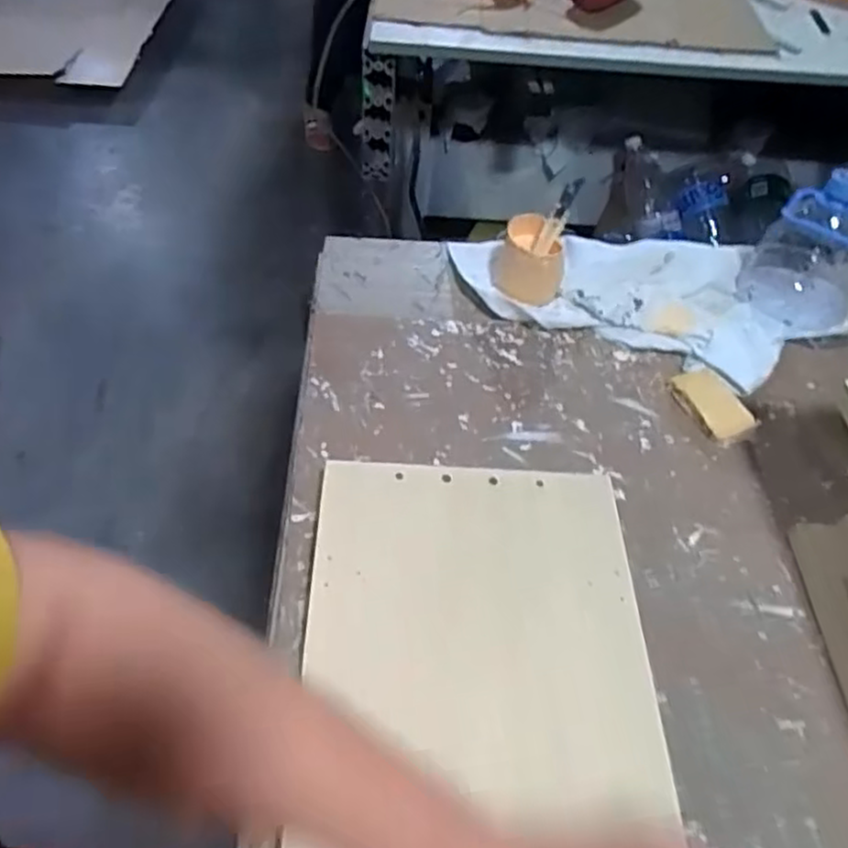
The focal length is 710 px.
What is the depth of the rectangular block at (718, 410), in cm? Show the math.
Opposite edges: (685, 371), (743, 439)
True span: about 7.2 cm
Span in the image = sqrt((743 - 685)^2 + (439 - 371)^2) = 89 px
Distance from the camera = focal length * true span / span in the image = 710 * 7.2 / 89 = 57.4 cm
